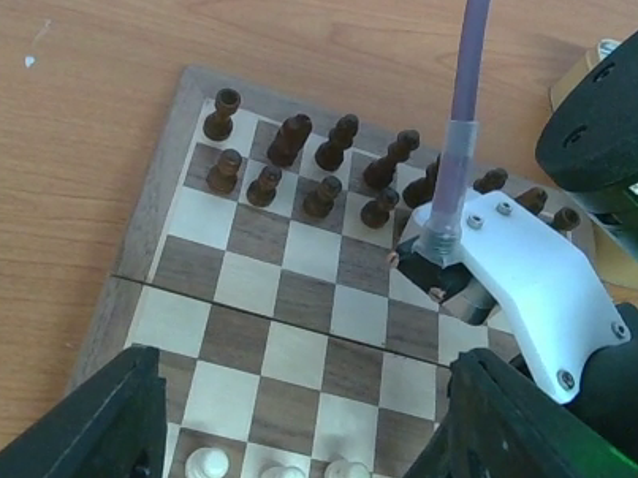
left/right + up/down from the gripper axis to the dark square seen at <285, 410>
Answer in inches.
left 0.4, down 6.0
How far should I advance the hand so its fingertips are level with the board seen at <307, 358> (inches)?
6.5
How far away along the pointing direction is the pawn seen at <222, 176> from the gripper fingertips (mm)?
224
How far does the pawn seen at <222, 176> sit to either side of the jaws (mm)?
left 45
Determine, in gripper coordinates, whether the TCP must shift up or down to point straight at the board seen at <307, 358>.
down
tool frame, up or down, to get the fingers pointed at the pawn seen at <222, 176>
down
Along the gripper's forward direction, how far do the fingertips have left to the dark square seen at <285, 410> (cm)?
14.1
